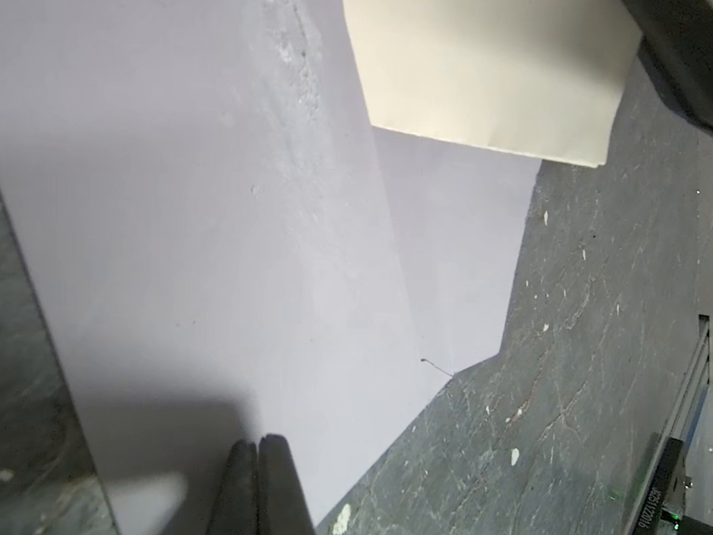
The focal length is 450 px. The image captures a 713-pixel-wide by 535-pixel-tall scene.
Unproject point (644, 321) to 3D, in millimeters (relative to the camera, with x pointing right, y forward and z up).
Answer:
(202, 391, -33)

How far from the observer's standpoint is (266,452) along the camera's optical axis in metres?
0.093

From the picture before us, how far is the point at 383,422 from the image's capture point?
14.0cm

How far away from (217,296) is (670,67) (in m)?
0.120

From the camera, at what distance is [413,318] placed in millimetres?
146

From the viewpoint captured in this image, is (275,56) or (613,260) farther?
(613,260)

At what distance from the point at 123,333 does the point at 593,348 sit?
0.921ft

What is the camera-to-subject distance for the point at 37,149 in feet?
0.194

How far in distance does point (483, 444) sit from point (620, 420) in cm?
20.3

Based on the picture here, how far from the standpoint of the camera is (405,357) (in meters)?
0.145

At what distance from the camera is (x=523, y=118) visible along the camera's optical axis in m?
0.132

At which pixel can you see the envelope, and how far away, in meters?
[145, 177], 0.074 meters

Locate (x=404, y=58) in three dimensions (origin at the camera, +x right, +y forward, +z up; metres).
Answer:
(0.011, 0.116, 0.050)

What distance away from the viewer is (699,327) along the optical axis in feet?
2.006

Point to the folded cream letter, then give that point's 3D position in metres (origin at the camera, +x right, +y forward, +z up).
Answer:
[454, 3], at (0.023, 0.114, 0.062)

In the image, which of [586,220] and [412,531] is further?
[586,220]

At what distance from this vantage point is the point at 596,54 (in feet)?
0.428

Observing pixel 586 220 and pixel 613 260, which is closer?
pixel 586 220

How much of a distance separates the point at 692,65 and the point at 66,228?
13.7cm
